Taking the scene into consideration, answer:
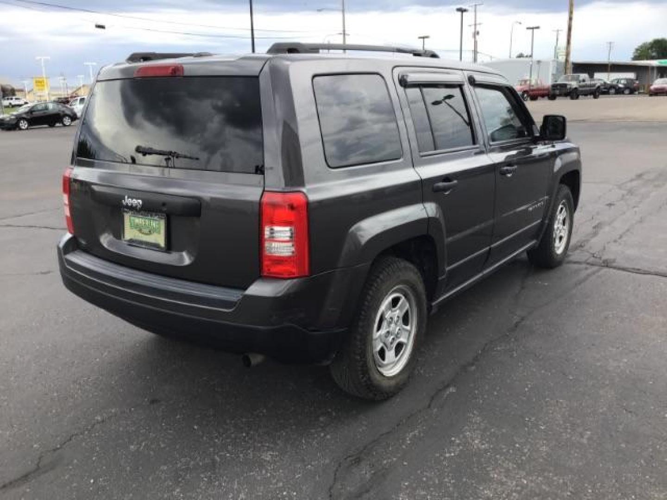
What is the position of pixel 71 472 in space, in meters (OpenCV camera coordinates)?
(-1.21, 1.03, 2.72)

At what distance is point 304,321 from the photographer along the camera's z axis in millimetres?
2719

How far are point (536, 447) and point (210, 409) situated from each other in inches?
67.1

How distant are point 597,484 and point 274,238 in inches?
70.0

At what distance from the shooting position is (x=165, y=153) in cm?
291

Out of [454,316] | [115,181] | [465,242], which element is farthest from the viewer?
[454,316]

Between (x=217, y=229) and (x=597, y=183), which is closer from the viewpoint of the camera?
(x=217, y=229)

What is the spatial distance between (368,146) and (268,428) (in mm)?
1554

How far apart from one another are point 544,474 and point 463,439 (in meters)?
0.41

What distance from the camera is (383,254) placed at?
3.15 meters

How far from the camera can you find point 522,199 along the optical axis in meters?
4.55

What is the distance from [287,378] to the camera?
3.57 metres

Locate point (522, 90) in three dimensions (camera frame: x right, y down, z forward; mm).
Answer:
(17029, -14438, 53156)

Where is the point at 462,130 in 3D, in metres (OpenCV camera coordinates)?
(0.83, -0.78, 3.82)

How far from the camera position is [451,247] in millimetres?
3650

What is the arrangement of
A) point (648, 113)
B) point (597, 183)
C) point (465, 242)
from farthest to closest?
point (648, 113) > point (597, 183) > point (465, 242)

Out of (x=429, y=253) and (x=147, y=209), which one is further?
(x=429, y=253)

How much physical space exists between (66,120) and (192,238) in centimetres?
3824

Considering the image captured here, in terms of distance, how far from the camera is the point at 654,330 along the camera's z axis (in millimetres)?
4160

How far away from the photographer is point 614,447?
2.82 metres

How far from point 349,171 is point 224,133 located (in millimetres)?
617

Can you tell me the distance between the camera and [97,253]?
3.32m

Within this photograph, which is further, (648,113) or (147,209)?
(648,113)
